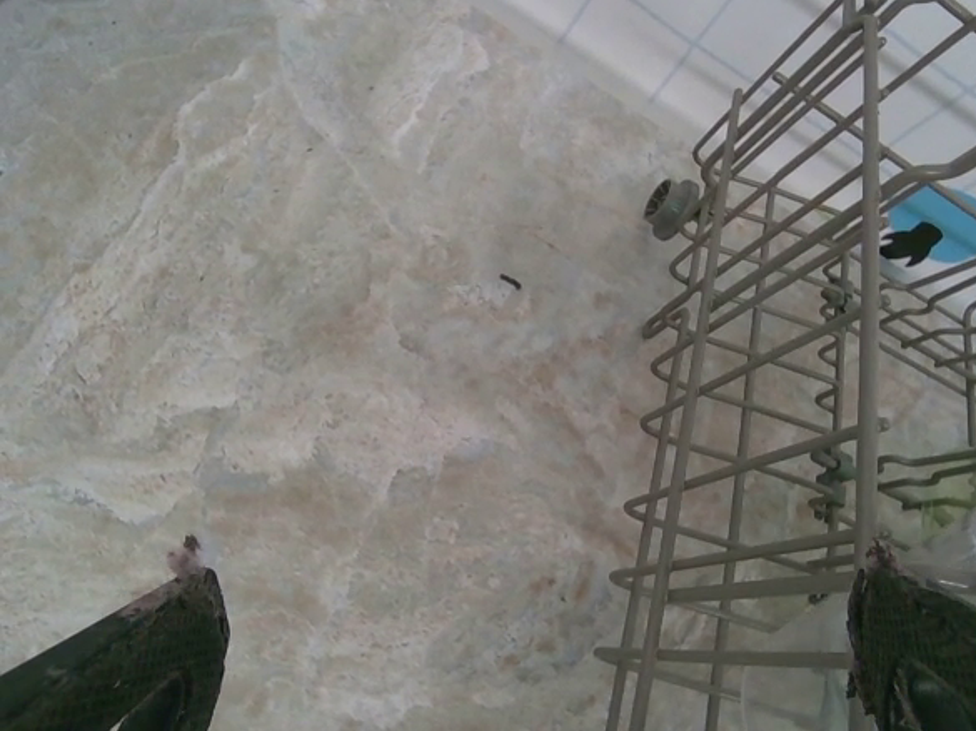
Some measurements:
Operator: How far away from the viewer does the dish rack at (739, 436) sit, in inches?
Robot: 14.1 inches, roughly.
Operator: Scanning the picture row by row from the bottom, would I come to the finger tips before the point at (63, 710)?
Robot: No.
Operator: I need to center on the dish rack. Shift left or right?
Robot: Right, as far as I can tell.
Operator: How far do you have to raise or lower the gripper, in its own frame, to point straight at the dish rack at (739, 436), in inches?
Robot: Move 4.8 inches down.
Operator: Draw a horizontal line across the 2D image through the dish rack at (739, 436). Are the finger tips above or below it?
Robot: The finger tips appear below the dish rack at (739, 436) in the 2D image.
